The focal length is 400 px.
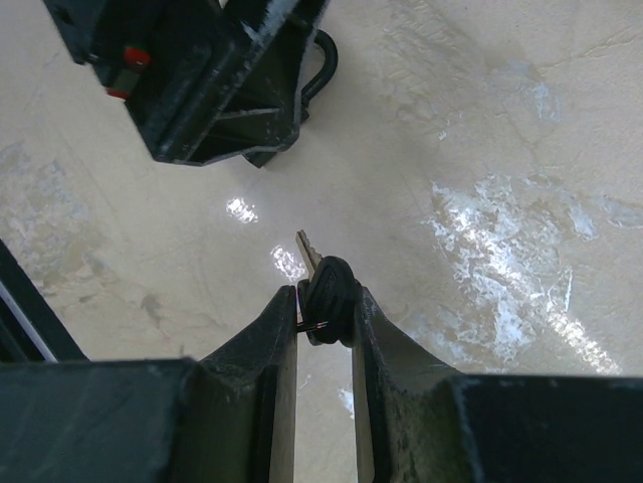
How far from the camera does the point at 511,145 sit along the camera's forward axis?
0.226 meters

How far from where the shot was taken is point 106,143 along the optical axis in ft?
0.965

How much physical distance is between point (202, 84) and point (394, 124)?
5.75 inches

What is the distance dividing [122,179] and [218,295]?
0.378 feet

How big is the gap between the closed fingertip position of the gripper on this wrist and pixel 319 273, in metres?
0.012

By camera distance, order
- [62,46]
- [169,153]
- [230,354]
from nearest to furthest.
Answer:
[230,354], [169,153], [62,46]

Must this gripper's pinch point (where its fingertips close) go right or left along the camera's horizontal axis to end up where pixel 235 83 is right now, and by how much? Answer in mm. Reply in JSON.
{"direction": "left", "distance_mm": 29}

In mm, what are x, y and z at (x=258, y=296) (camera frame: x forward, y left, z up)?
(264, 47, -32)

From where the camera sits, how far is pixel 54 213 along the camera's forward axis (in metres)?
0.306

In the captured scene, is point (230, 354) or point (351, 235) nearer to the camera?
point (230, 354)

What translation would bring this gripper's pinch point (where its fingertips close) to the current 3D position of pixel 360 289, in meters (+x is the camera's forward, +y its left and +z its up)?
(-0.009, -0.012, 0.003)

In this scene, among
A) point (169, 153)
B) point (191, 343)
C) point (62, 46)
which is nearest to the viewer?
point (169, 153)

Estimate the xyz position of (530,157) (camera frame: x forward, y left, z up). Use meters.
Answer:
(0.224, -0.115, 0.051)

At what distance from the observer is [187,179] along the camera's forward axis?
0.910 ft

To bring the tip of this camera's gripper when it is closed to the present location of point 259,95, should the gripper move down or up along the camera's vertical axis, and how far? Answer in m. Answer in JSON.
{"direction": "up", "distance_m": 0.079}

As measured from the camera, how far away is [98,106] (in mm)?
296

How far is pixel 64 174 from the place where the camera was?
0.304 meters

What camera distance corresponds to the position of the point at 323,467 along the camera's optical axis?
0.253 m

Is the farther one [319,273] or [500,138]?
[500,138]

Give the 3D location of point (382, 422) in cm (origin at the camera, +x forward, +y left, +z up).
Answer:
(7.0, -0.9, -3.1)

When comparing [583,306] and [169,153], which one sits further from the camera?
[583,306]

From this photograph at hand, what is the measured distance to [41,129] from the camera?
12.18 inches

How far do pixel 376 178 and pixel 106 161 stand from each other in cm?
20.3

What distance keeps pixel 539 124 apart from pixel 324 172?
12.8cm

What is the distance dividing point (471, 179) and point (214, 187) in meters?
0.168

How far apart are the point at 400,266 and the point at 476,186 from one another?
65mm

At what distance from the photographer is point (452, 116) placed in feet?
0.769
